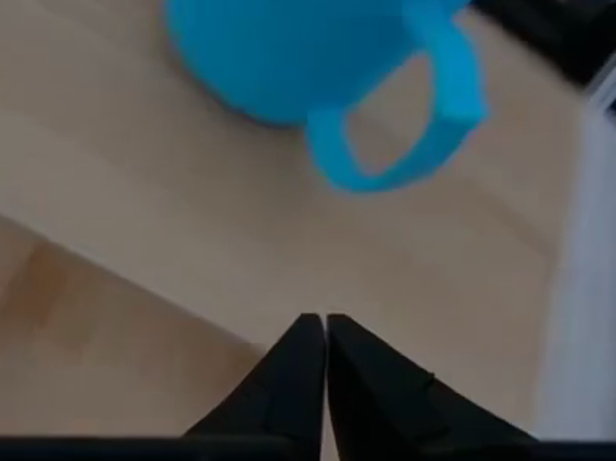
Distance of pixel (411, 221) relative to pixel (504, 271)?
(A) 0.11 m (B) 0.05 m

B

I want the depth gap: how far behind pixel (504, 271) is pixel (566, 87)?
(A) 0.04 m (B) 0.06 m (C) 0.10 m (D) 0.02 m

B

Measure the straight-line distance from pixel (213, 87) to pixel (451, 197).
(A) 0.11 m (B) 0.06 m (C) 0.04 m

A

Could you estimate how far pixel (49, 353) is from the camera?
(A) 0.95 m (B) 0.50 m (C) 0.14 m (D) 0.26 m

D

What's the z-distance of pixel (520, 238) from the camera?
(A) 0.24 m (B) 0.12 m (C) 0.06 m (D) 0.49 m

A

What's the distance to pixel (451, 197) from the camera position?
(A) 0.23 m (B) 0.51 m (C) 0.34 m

A

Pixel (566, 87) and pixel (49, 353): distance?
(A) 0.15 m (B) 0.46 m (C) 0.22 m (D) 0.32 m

D

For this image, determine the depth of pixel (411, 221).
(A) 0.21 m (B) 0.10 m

A

